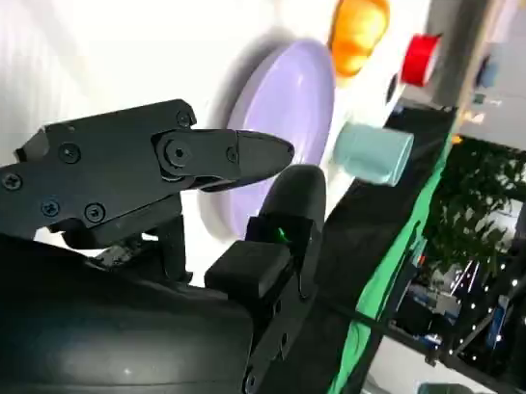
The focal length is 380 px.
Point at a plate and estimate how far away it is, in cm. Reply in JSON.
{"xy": [282, 114], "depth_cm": 36.0}
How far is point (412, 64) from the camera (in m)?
0.73
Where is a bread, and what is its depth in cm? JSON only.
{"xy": [359, 29], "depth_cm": 39.2}
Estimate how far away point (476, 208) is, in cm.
380.5
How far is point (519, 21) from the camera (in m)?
1.66
